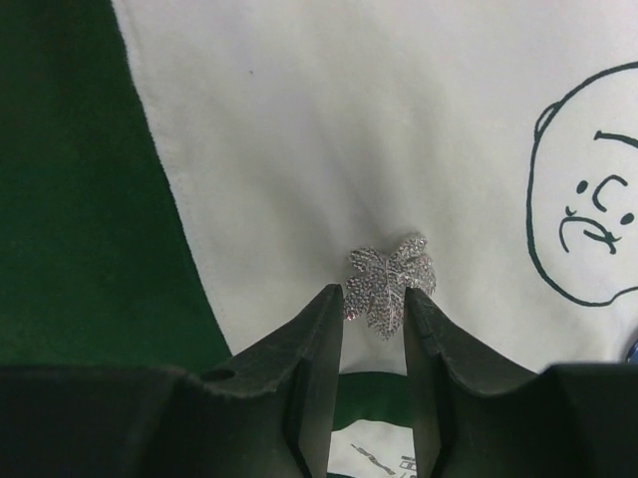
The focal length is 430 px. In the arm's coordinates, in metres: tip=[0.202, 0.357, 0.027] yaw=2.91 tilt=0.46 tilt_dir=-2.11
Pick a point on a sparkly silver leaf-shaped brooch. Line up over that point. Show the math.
Sparkly silver leaf-shaped brooch: at (391, 273)
Spot straight below the gripper: (368, 279)
Offset right in the image ~ 0.009 m
Offset up in the image ~ 0.002 m
Image right, in the arm's axes = (cos(yaw), sin(yaw)) = (cos(2.91), sin(2.91)) = (-0.973, 0.230)
Image up, in the arm's axes = (-sin(yaw), cos(yaw)) = (-0.230, -0.973)
Move = offset right * image right + offset up * image up = 0.009 * (-0.973, 0.230) + 0.002 * (-0.230, -0.973) = (-0.009, 0.000) m
Goal = tip + move = (0.202, 0.357) + (-0.009, 0.000) = (0.193, 0.357) m
Distance to move = sqrt((-0.009)**2 + 0.000**2) = 0.009 m
Lined up already (within 0.02 m)? 0.009 < 0.02, so yes
